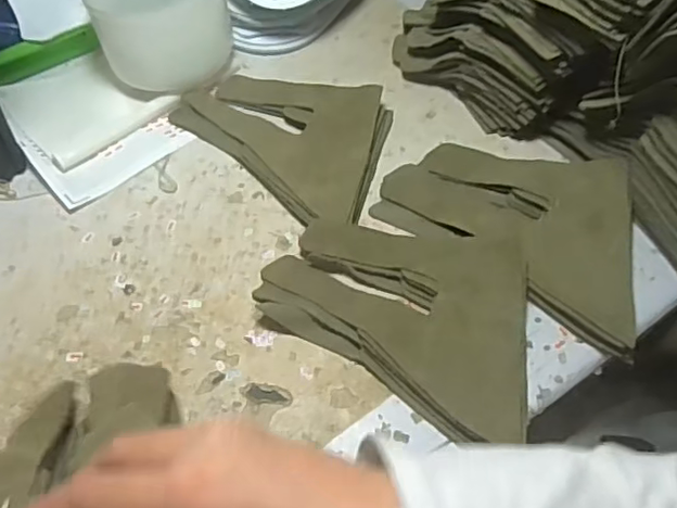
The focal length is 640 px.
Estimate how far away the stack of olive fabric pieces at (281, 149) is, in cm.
55.8
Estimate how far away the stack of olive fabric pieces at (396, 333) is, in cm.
44.7
